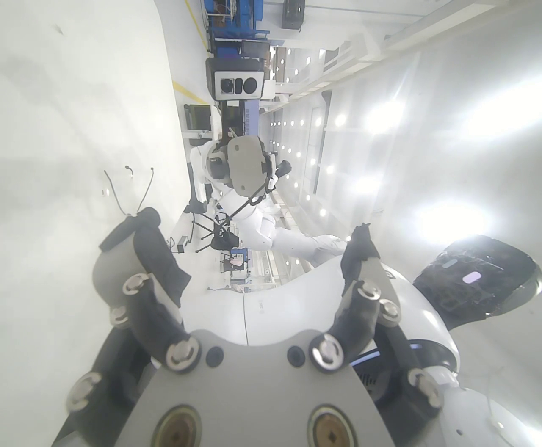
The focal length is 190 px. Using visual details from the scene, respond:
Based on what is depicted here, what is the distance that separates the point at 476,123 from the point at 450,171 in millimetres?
731

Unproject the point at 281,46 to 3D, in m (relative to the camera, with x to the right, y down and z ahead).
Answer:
(0.519, -4.411, 4.740)

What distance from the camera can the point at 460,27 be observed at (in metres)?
3.043

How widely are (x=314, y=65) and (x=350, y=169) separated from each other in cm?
312.5

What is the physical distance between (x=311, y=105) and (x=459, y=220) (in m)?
4.672

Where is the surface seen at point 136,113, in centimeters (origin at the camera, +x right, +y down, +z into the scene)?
(-27.5, -24.0, 41.8)

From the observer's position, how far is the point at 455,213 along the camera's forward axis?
3.139m

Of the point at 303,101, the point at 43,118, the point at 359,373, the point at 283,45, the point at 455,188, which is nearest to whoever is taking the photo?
the point at 43,118

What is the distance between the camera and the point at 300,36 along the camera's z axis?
4396 mm

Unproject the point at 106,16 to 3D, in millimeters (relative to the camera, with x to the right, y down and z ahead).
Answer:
(-272, -364, 333)

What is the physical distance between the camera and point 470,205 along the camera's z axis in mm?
2998

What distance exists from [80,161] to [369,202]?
4980 millimetres

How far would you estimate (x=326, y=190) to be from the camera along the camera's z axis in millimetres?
5472

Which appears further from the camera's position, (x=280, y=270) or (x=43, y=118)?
(x=280, y=270)

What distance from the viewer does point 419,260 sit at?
3580 mm

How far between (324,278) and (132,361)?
482 millimetres

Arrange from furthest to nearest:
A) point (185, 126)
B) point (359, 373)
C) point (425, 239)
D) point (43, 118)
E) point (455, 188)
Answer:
point (425, 239) → point (455, 188) → point (185, 126) → point (359, 373) → point (43, 118)

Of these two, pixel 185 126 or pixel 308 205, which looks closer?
pixel 185 126

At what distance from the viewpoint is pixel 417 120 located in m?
3.547

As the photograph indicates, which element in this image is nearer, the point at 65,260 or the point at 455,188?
the point at 65,260

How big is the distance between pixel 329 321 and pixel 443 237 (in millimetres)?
4175

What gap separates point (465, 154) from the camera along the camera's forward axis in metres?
3.015

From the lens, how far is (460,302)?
0.443m
